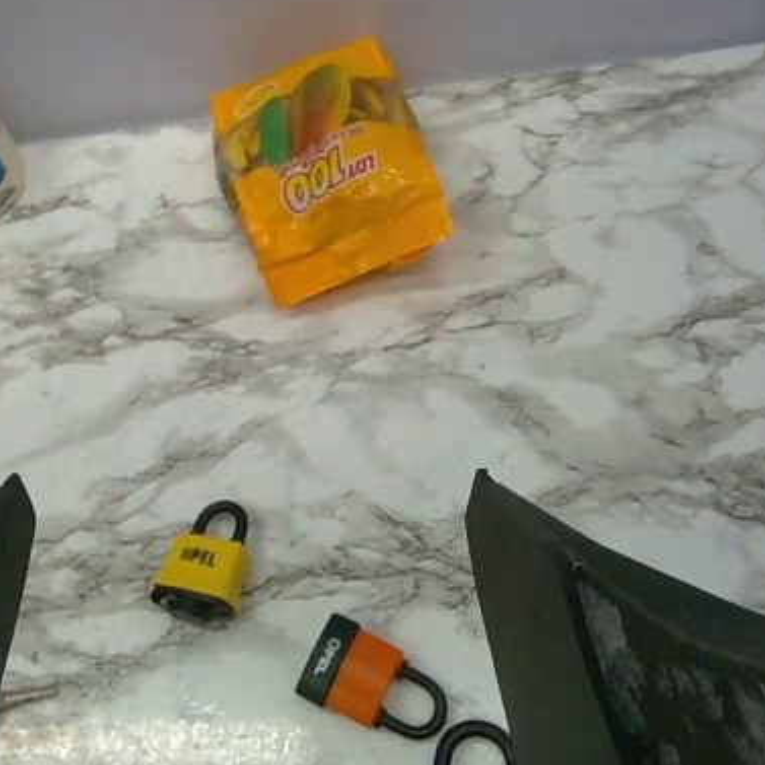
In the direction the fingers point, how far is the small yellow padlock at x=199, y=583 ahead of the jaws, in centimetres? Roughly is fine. Approximately 12 cm
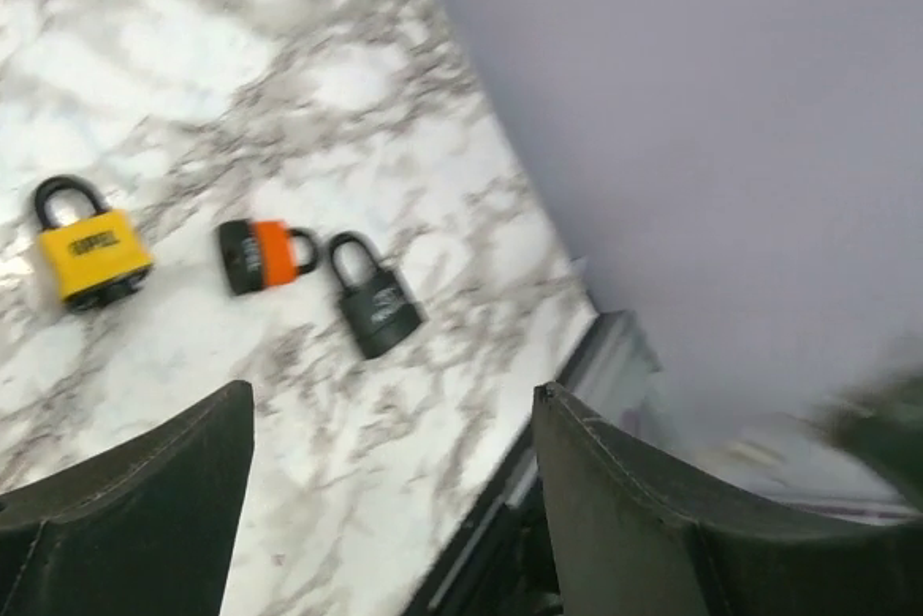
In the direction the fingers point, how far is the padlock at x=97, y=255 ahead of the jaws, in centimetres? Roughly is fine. Approximately 15 cm
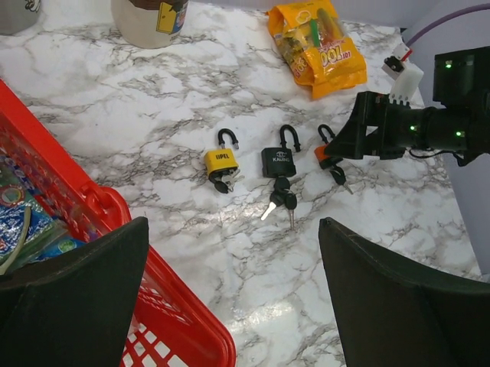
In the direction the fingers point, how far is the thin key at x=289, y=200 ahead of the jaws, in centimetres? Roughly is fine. Approximately 23 cm
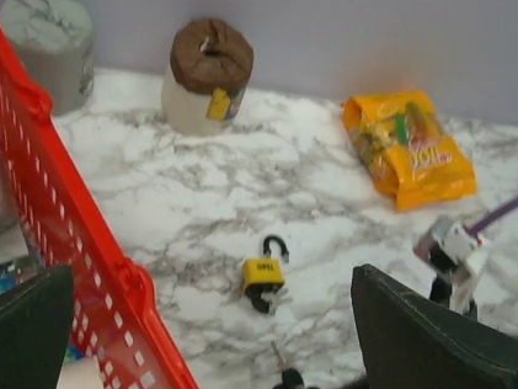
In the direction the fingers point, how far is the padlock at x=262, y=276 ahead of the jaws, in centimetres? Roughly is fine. Approximately 23 cm
